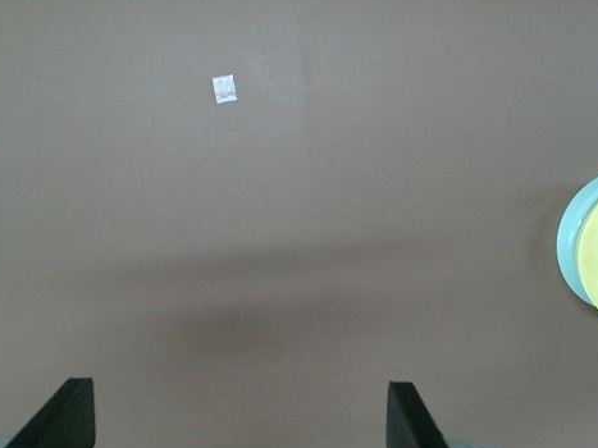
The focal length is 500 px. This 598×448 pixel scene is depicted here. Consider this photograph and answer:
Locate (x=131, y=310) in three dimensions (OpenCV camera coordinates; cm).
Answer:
(-20.3, 10.4, 59.3)

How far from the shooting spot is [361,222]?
602mm

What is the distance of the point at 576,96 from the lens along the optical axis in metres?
0.604

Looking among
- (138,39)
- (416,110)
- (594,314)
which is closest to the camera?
(138,39)

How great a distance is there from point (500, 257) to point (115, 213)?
46.9cm

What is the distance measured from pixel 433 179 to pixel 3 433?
2.009ft

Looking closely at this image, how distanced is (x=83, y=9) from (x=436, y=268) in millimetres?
514

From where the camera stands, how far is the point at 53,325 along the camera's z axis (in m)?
0.588

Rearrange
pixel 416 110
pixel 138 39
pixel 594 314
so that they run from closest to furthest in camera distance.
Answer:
1. pixel 138 39
2. pixel 416 110
3. pixel 594 314

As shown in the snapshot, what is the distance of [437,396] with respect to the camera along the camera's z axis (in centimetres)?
64.1

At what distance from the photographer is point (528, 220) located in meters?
0.621

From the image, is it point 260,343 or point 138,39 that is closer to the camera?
point 138,39

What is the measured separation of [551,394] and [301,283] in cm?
35.3

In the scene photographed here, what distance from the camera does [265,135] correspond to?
1.895 ft

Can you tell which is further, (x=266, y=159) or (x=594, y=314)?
(x=594, y=314)

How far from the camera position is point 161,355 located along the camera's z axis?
0.604m

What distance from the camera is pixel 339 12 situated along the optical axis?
1.856 ft

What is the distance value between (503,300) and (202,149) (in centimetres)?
41.3

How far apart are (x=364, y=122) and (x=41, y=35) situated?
385 millimetres

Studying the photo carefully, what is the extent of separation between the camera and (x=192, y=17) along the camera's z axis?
0.552m

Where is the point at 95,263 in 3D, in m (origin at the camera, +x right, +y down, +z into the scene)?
(-0.243, 0.046, 0.582)

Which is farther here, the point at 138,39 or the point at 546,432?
the point at 546,432

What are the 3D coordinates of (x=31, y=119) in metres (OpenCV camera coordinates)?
(-0.310, -0.121, 0.553)
